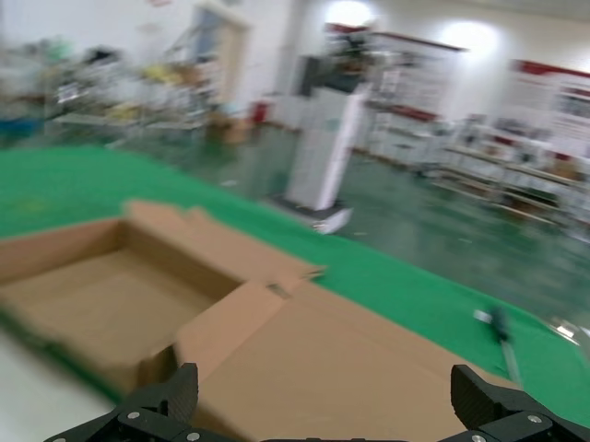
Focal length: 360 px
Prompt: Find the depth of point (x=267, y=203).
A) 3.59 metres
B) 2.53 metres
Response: B)

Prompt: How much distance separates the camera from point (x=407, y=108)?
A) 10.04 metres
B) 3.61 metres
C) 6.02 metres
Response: C)

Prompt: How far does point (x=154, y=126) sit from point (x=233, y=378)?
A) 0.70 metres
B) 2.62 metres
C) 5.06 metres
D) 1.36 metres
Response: C)

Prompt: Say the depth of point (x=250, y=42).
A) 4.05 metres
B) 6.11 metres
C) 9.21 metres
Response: B)

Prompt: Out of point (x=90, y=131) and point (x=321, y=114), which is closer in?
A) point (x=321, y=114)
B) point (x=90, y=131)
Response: A)

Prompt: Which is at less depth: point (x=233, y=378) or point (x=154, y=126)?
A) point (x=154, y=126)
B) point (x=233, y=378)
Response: B)

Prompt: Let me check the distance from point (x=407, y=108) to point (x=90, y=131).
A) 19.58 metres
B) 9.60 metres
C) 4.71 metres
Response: C)

